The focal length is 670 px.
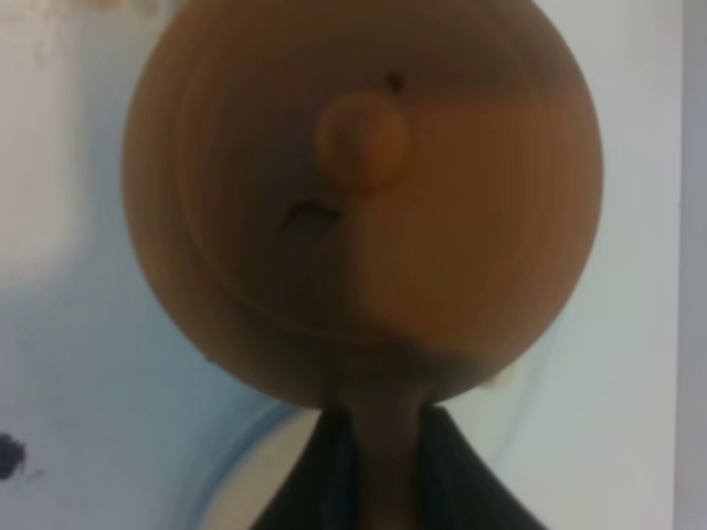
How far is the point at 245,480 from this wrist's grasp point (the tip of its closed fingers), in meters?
0.110

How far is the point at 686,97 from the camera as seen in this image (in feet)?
1.122

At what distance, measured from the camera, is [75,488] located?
186 mm

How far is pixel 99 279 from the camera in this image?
0.178 meters

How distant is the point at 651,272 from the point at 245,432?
24.4 centimetres

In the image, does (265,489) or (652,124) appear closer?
(265,489)

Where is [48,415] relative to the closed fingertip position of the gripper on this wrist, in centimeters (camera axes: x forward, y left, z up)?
(5.7, 8.3, -0.9)

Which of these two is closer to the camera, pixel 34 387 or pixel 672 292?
pixel 34 387

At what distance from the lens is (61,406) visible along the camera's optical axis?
0.179 meters

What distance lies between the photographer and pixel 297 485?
0.091 m

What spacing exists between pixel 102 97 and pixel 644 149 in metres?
0.264

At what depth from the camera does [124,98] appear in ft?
0.564

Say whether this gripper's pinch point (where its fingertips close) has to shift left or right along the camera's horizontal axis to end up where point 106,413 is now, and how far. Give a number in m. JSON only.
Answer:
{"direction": "left", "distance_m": 0.071}

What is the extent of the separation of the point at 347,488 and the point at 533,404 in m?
0.241

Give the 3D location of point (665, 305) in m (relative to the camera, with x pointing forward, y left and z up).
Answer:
(0.376, -0.171, -0.021)

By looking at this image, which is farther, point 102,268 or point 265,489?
point 265,489

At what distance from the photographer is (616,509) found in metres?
0.389

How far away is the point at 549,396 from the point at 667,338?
104 mm

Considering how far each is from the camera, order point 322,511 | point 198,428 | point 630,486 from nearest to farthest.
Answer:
point 322,511
point 198,428
point 630,486

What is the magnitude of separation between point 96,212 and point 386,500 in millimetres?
112

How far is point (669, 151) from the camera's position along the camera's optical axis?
1.141 ft

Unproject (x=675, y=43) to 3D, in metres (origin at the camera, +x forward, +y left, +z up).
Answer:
(0.332, -0.156, 0.109)

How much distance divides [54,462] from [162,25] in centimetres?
11.8

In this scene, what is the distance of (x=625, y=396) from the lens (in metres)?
0.369

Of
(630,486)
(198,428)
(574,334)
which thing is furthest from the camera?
(630,486)

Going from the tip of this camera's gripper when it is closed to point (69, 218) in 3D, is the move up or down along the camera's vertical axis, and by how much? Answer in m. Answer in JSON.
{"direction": "up", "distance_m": 0.042}

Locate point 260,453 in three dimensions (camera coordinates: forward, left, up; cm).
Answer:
(21.9, 3.1, -6.0)
